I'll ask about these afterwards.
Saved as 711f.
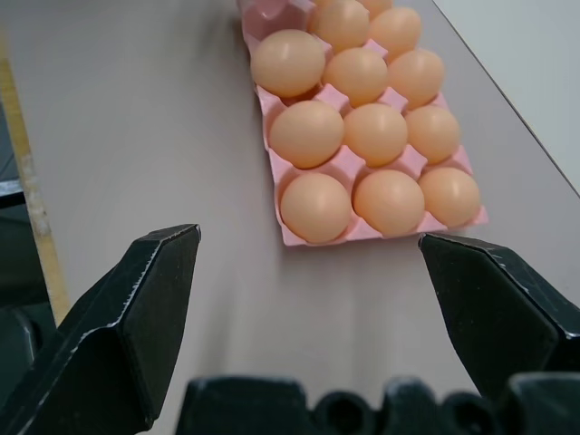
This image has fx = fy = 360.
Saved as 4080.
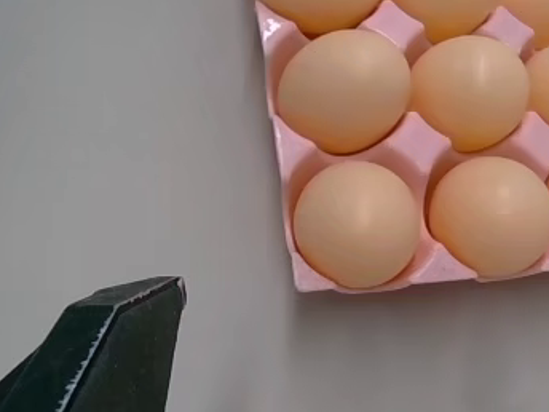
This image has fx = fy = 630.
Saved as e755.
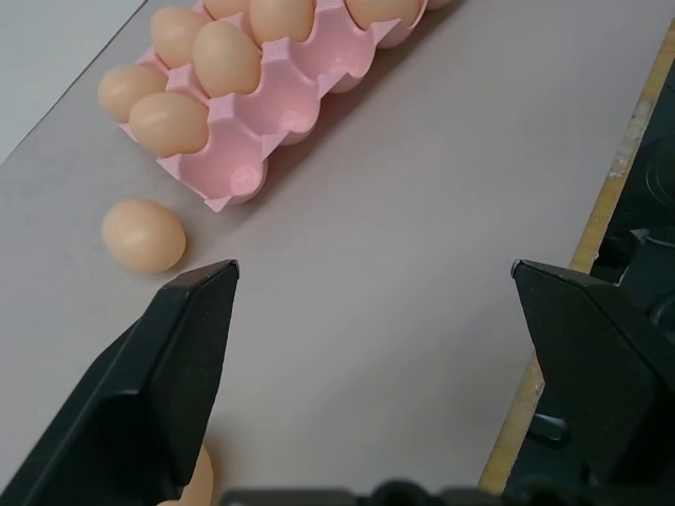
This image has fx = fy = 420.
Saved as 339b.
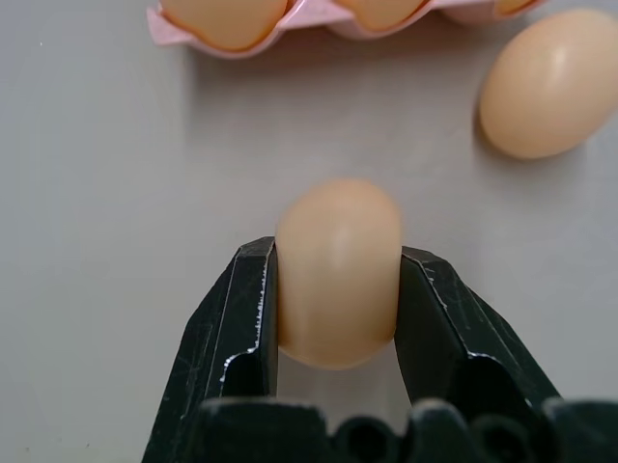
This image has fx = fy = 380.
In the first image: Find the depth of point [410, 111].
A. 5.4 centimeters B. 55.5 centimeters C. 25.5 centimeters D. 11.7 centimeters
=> C
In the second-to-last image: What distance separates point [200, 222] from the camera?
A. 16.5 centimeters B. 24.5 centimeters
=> B
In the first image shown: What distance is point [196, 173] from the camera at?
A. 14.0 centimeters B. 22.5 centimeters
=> B
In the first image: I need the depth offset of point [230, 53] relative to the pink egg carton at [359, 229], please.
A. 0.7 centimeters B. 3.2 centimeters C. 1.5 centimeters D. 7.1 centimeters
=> D
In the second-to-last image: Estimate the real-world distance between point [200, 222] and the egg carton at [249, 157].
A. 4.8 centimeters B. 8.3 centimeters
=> A
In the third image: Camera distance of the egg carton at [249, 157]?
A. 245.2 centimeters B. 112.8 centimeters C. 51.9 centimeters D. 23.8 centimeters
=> D
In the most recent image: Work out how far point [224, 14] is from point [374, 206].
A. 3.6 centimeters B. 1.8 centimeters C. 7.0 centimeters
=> C
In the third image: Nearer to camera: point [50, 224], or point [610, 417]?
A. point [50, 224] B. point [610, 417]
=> B
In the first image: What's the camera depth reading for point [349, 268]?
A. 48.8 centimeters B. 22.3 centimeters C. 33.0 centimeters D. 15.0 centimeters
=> B
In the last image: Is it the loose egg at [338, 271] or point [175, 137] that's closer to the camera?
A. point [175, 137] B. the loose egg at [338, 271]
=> B
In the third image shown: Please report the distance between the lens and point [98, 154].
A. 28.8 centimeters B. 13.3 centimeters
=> A
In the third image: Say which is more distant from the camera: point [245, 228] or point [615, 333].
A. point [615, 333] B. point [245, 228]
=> B
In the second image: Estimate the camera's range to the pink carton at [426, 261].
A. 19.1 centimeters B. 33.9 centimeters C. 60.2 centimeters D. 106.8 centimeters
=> A
